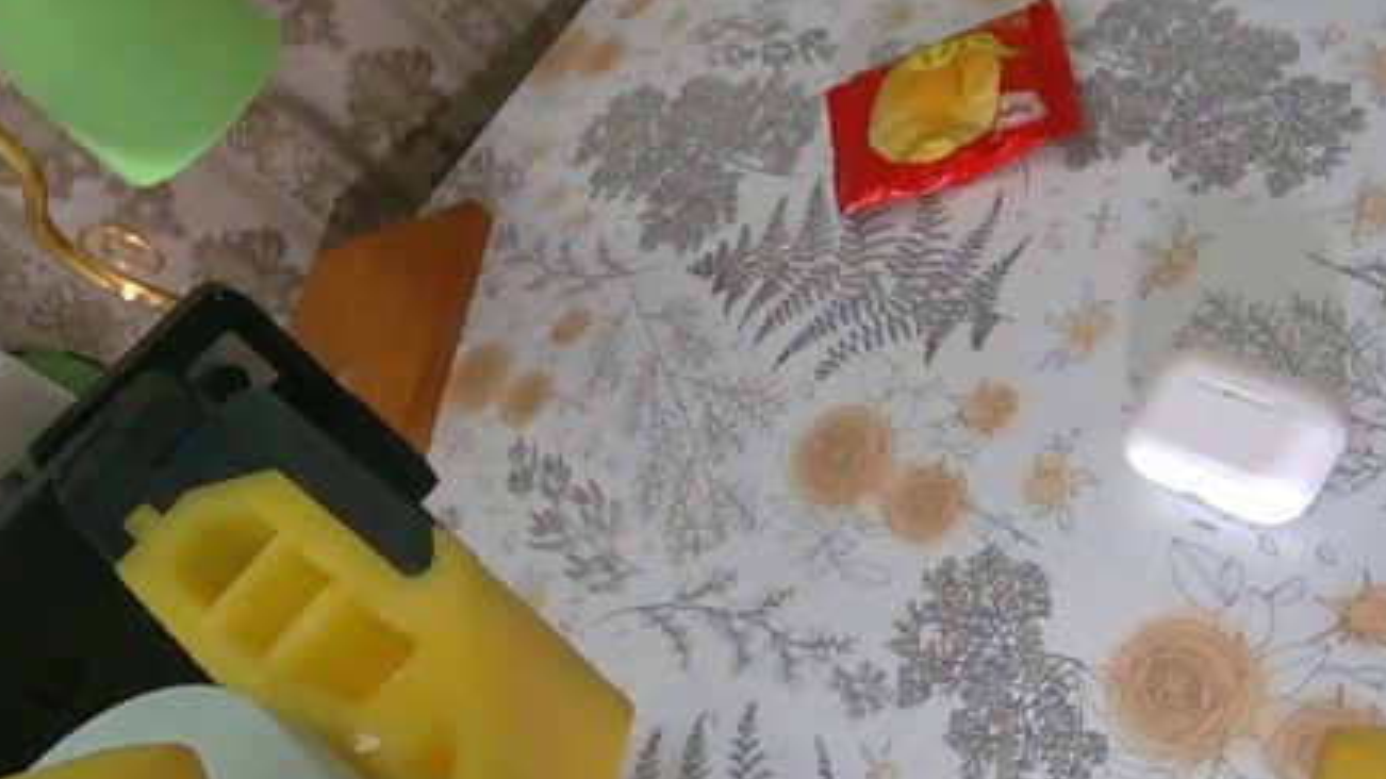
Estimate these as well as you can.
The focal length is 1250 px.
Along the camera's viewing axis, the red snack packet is 493 millimetres out.
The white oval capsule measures 56 millimetres across.
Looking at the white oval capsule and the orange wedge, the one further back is the orange wedge.
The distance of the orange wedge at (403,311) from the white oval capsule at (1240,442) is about 421 millimetres.
